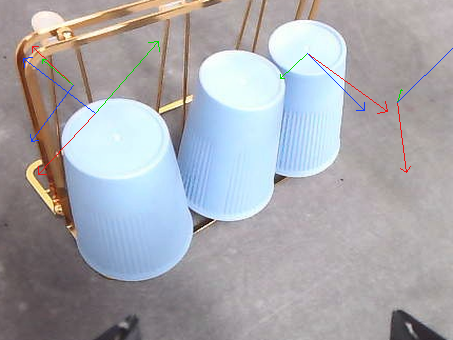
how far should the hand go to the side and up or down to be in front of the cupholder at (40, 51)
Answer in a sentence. Move 121 mm to the left and 62 mm up to align with the cupholder at (40, 51).
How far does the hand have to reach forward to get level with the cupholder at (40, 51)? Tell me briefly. Around 163 mm forward.
